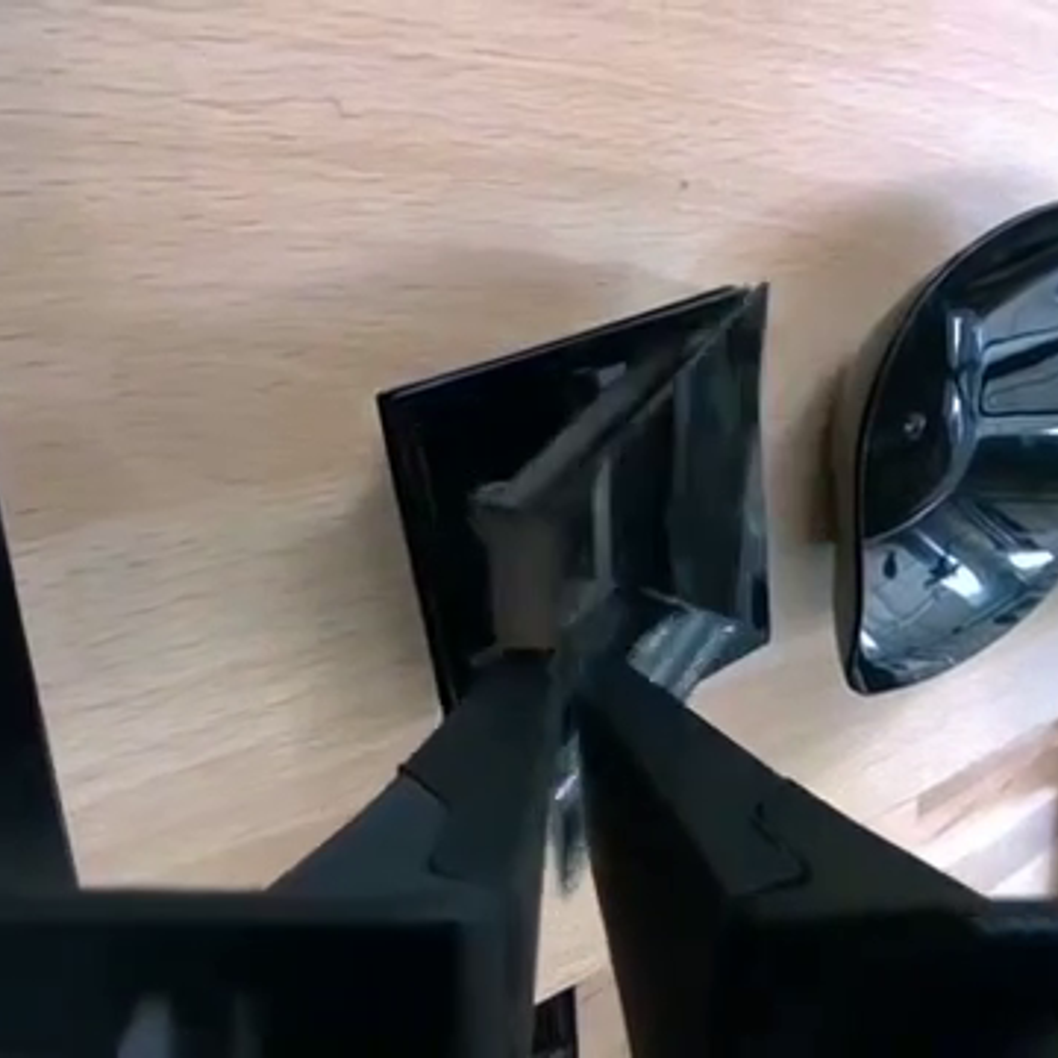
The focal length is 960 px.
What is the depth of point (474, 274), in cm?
13.4
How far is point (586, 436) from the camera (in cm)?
12.2
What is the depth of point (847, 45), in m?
0.163
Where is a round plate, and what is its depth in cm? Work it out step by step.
Location: (977, 442)
Edges: (951, 670), (1018, 219)
Span in pixels = sqrt((1018 - 951)^2 + (670 - 219)^2) = 456 px
True span ≈ 8.9 cm
Distance = focal length * true span / span in pixels = 960 * 8.9 / 456 = 18.7 cm
